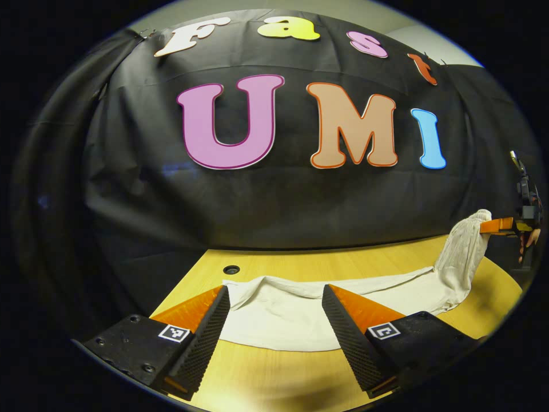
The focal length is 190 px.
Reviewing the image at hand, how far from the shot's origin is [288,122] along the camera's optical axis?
452mm

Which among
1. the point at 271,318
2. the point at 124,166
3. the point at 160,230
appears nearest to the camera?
the point at 271,318

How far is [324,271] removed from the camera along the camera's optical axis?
0.494 metres

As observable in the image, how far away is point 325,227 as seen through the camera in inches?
22.68

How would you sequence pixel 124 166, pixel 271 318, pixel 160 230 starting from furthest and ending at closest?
pixel 160 230 → pixel 124 166 → pixel 271 318

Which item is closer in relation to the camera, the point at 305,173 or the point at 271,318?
the point at 271,318

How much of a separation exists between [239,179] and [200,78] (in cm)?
38.7

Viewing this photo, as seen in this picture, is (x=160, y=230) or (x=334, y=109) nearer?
(x=334, y=109)

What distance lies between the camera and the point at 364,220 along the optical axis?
564 millimetres

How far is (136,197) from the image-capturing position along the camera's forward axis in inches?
19.23

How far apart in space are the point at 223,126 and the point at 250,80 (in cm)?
16.9

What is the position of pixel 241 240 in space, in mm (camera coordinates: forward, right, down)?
(601, -111, 130)

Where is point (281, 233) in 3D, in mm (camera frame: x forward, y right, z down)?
(587, 23, 102)

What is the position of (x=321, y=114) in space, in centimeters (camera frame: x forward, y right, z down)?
(44.3, 13.0, -29.3)

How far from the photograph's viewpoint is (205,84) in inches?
15.39

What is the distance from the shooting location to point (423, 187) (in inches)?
20.22

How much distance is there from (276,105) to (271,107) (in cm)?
3.2

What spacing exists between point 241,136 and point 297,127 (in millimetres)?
157

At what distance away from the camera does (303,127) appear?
458 mm

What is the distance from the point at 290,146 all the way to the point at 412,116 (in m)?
0.486

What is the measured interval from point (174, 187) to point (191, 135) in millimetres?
188

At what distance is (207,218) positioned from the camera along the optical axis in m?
0.560

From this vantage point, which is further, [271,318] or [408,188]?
[408,188]
